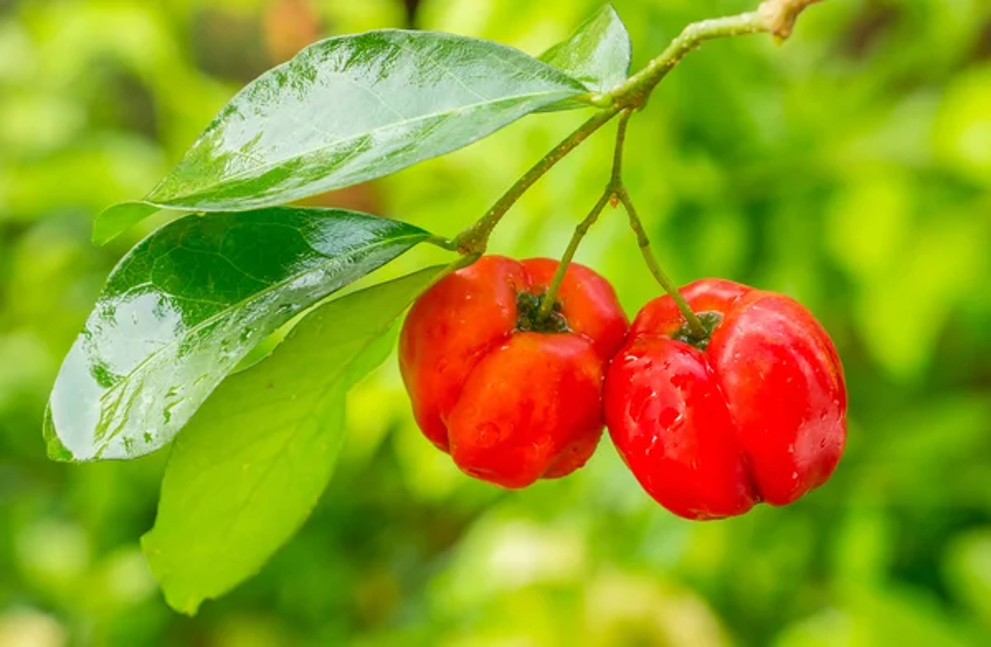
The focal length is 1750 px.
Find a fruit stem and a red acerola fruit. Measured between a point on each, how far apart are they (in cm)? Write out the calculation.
Fruit stem: at (659, 271), depth ≈ 16.4 cm
Red acerola fruit: at (727, 401), depth ≈ 15.6 cm
Offset in the image plane ≈ 1.3 cm
Depth offset = 16.4 - 15.6 = 0.8 cm
Straight-line distance = √(offset in the image plane² + depth offset²) = √(1.3² + 0.8²) = 1.5 cm
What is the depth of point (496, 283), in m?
0.167
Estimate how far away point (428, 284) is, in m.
0.164
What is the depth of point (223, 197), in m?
0.142
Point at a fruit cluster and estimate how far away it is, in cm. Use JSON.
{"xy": [628, 385], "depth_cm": 15.9}
